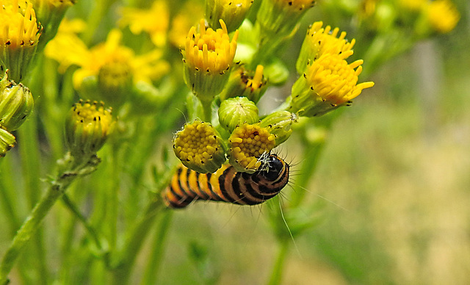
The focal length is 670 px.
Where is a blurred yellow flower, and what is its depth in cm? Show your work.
Location: (103, 56)
Opposite edges: (46, 47), (168, 69)
Size in pixels = sqrt((168 - 46)^2 + (69 - 47)^2) = 124 px
True size: about 2.3 cm
Distance = focal length * true size / size in pixels = 670 * 2.3 / 124 = 12.4 cm
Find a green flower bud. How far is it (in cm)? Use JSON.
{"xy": [87, 127], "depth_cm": 9.1}
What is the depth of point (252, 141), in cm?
8.2
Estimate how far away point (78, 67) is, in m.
0.13
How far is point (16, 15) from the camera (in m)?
0.09
